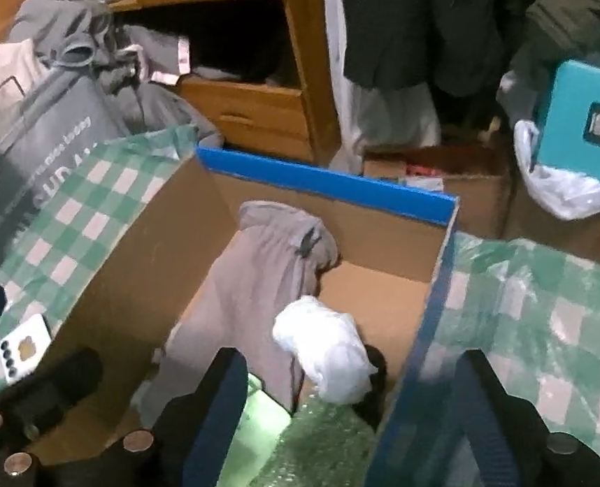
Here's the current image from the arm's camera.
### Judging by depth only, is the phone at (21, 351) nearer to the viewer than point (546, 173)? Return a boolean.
true

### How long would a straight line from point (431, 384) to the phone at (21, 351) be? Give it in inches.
Best guess: 16.8 in.

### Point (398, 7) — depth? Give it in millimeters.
That's 482 mm.

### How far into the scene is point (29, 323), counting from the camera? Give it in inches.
I'd say 16.8 in.

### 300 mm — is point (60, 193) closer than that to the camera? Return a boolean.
false

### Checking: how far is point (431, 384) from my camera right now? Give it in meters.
About 0.296 m from the camera.

